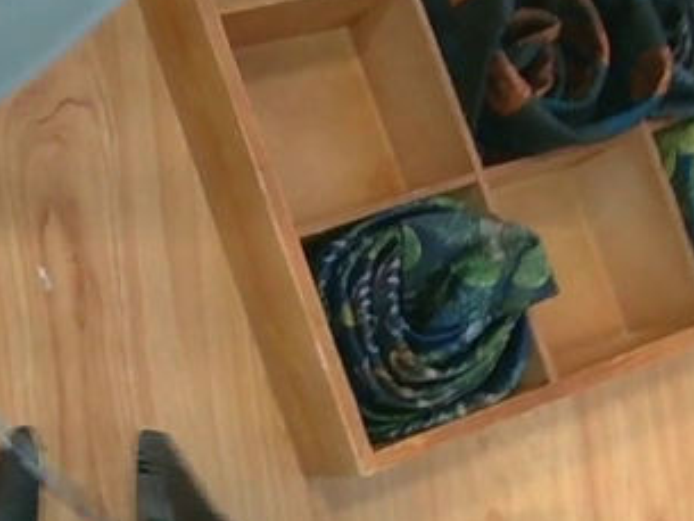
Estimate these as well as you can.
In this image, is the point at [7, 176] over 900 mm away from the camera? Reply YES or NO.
NO
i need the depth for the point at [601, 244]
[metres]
0.469 m
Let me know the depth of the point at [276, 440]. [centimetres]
38.5 cm
